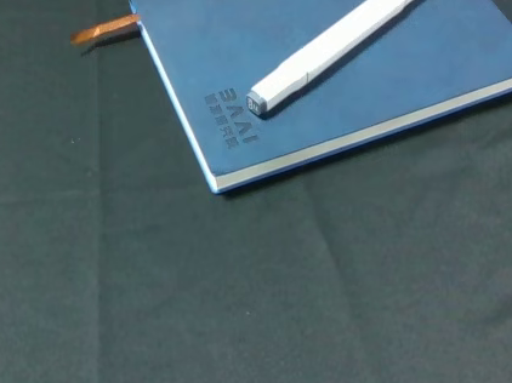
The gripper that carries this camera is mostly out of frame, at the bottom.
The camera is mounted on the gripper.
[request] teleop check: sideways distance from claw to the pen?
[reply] The side offset from the fingertips to the pen works out to 6.1 cm to the right.
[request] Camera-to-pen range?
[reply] The depth of the pen is 42.3 cm.
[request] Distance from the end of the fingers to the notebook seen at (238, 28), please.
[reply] The straight-line distance between the gripper tips and the notebook is 34.5 cm.
